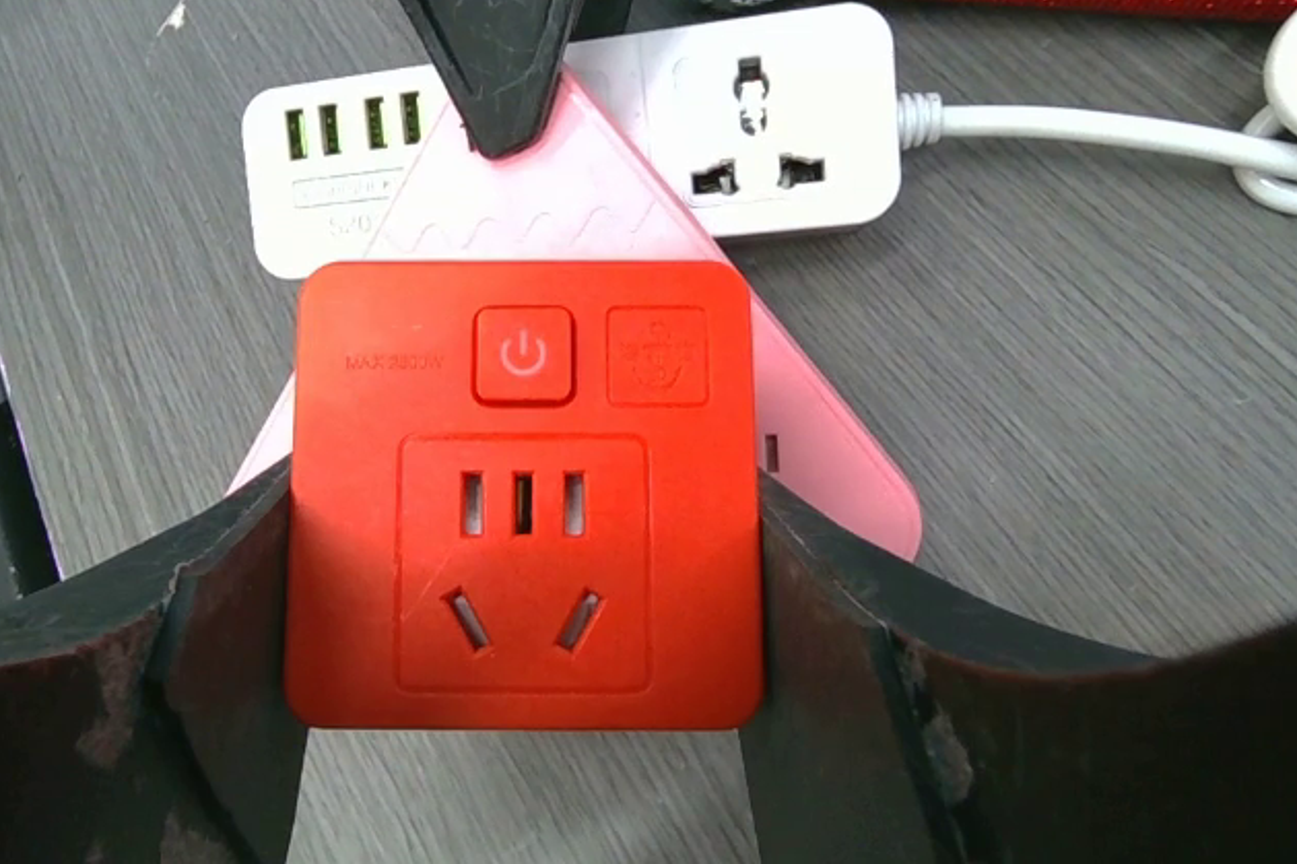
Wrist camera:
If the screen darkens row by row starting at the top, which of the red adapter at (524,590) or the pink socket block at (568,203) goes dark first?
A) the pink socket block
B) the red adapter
A
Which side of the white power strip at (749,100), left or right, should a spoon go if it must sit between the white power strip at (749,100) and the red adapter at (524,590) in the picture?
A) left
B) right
A
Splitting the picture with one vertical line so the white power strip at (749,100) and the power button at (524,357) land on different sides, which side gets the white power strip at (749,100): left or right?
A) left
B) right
B
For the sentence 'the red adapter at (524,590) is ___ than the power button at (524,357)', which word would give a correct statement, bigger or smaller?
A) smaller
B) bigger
B
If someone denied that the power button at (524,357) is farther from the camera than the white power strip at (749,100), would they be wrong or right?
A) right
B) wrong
A
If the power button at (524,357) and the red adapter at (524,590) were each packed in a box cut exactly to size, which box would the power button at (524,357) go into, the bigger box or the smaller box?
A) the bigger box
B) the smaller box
B
